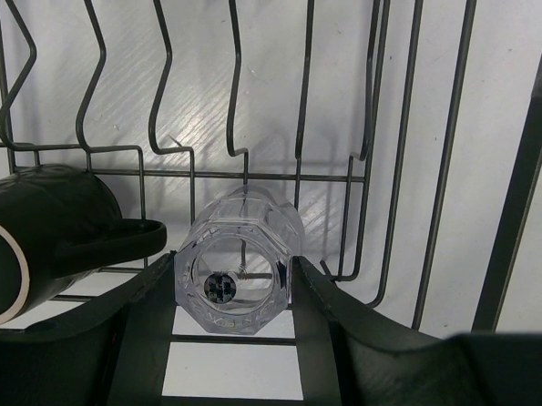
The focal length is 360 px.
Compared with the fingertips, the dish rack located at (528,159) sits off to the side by 99mm right.
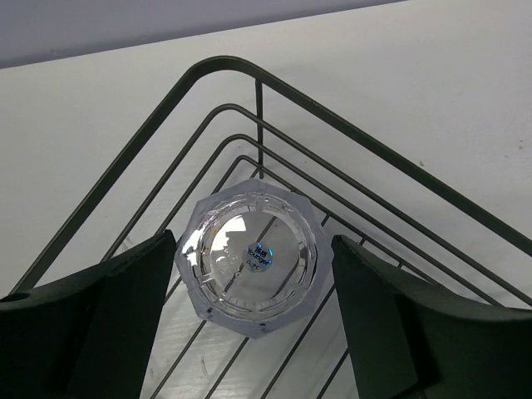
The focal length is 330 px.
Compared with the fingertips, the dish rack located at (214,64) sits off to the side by 18mm left.
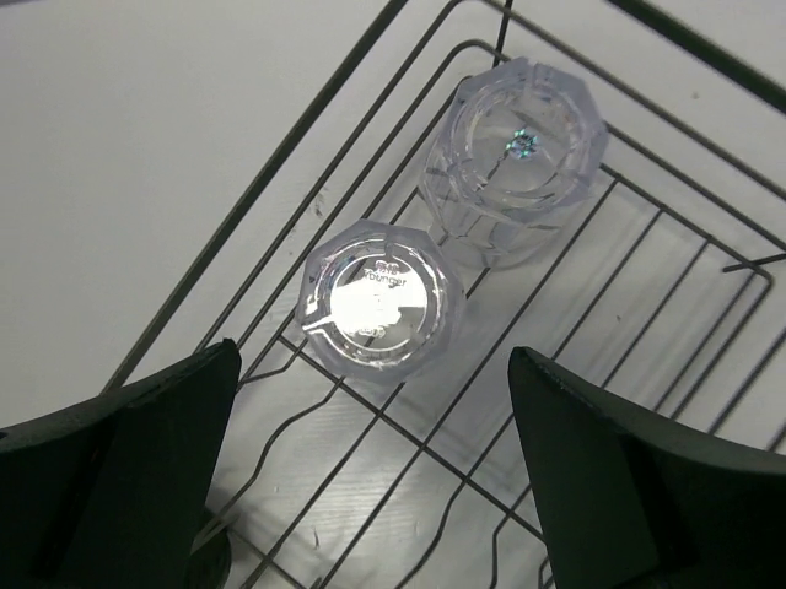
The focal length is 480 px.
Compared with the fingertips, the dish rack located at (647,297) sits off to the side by 160mm right.
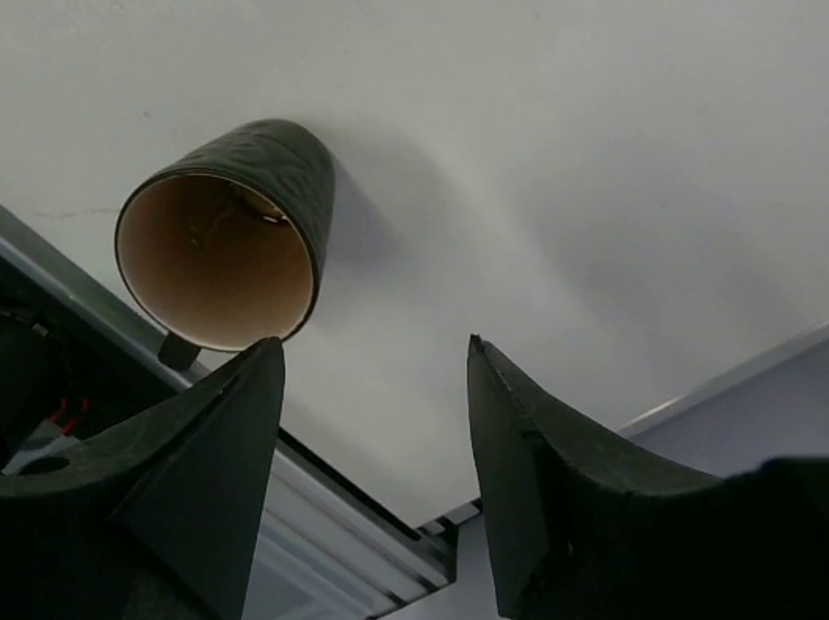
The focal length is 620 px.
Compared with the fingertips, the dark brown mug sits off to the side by 67mm left.
